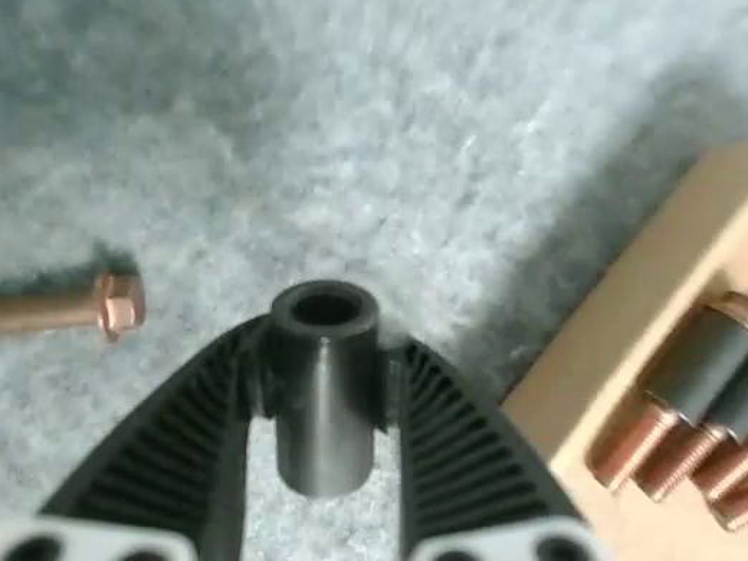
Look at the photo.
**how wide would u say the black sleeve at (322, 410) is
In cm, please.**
That'd be about 2.2 centimetres.

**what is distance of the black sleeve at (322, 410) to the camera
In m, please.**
I'd say 0.117 metres.

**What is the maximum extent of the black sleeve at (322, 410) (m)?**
Looks like 0.041 metres.

